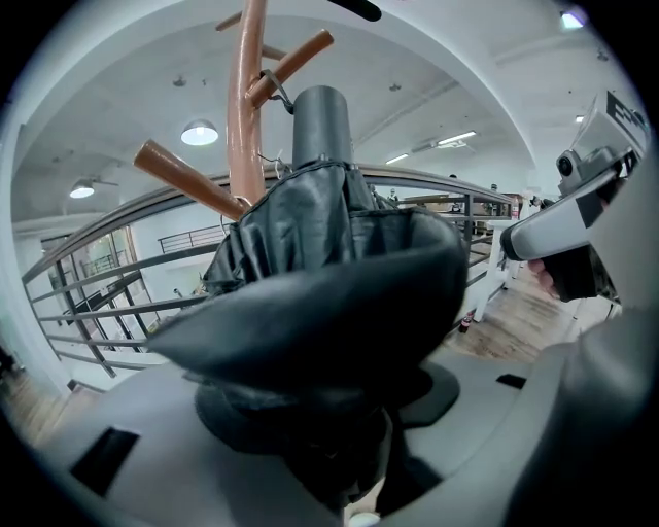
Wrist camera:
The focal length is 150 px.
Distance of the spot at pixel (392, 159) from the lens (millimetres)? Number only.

5537

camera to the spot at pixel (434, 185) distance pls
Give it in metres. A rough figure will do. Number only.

0.73

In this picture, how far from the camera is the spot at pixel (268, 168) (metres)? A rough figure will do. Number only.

0.50

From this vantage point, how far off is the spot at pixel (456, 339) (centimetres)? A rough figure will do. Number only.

84

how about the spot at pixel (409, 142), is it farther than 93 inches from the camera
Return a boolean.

True

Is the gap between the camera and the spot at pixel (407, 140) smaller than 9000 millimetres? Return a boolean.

True

